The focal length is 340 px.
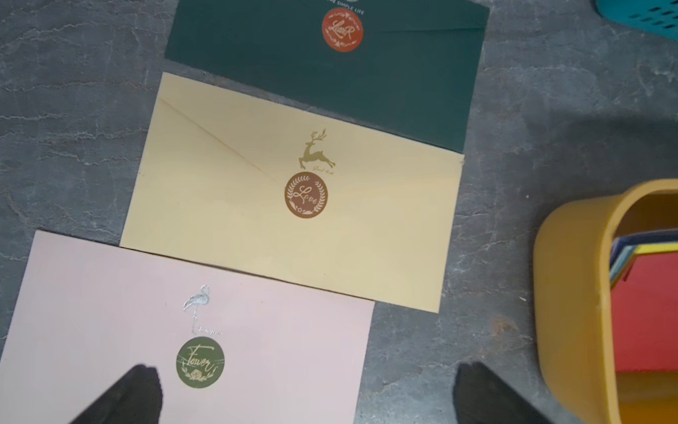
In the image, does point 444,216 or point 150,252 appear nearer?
point 150,252

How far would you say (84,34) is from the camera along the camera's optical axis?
0.19 metres

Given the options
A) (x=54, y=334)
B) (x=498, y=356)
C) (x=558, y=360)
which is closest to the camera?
(x=54, y=334)

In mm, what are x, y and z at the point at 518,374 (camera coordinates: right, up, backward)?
(129, -110, -270)

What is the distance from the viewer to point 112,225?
0.20 meters

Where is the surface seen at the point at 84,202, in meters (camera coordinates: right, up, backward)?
(-0.160, 0.006, -0.196)

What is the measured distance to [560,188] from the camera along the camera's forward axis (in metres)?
0.28

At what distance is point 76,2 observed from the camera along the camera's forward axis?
19.2 centimetres

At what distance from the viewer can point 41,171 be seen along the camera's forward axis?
19.0 centimetres

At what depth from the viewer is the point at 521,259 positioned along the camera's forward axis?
270 mm

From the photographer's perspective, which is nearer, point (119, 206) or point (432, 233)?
point (119, 206)

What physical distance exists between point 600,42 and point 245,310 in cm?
33.9

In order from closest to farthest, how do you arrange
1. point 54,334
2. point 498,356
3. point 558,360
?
1. point 54,334
2. point 558,360
3. point 498,356

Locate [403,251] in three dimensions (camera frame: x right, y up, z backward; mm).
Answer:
(44, -25, -247)

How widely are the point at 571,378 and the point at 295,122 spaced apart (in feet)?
0.76

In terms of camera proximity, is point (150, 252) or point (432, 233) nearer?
point (150, 252)

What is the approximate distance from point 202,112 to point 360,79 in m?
0.11

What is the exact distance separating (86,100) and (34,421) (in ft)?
0.60

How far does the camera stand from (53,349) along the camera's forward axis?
194 mm

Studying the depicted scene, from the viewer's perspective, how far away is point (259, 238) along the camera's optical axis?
22.2 cm

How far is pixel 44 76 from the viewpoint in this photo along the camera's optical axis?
18.9 centimetres

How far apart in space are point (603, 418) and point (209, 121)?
11.22 inches

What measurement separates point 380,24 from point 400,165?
0.10 metres
